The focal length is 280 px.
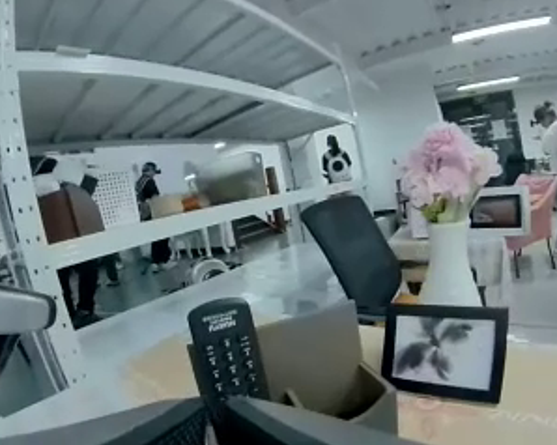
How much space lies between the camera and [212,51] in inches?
54.95

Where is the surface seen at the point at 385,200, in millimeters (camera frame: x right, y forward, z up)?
(1937, 5152, 405)

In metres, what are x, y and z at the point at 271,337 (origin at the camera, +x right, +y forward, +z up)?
(-0.003, 0.235, -0.100)

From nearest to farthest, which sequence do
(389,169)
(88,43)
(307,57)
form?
(88,43) < (307,57) < (389,169)

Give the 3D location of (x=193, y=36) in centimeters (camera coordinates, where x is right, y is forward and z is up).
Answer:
(-36.4, 120.7, 89.9)

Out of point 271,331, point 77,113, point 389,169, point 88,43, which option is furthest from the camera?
point 389,169

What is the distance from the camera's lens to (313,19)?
2912mm

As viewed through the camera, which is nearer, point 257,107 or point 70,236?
point 70,236

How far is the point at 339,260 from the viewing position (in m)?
0.947

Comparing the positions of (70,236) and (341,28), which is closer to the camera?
(70,236)

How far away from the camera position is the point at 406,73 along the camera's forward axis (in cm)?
471.3

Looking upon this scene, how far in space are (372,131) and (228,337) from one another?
5.502 meters

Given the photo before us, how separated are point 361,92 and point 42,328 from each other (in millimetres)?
5735

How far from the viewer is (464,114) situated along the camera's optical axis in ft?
16.559

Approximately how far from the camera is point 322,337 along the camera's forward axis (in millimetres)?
250

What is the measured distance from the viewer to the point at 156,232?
63.3 centimetres

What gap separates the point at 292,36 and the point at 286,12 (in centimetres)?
158.8

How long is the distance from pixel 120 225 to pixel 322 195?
2.991 feet

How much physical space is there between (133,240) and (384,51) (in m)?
4.656

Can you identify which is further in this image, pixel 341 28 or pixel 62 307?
pixel 341 28

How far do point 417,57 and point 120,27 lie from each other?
435.2cm

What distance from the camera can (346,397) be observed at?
250 millimetres

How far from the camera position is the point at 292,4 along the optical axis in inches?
99.08
